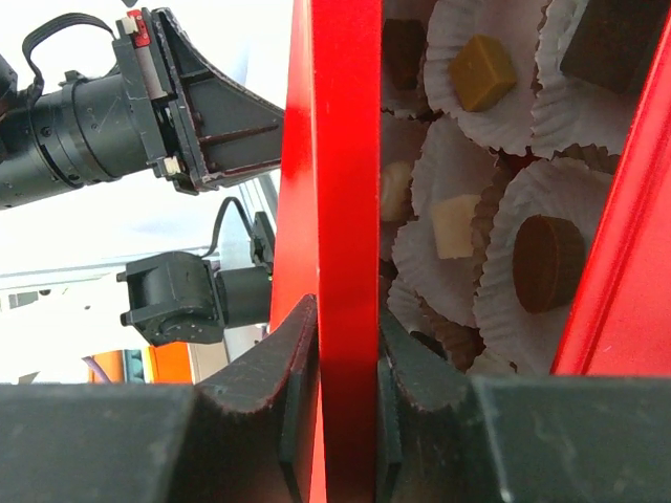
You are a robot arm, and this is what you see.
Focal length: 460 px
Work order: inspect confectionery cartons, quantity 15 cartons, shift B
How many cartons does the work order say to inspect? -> 15 cartons
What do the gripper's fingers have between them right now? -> They are pinching the red edge of a box.
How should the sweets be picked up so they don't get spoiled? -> Lift each one gently by its paper cup, without squeezing the sweet itself.
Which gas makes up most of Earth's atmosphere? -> Nitrogen
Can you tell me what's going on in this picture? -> A dark gripper at the bottom of the view has hold of a red wall, and small brown, tan and cream sweets sit in pleated paper cups beside it. On the left, black and white robotic hardware stands against a bright background.
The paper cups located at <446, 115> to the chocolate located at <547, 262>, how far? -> The direct distance between the paper cups located at <446, 115> and the chocolate located at <547, 262> works out to 9.3 cm.
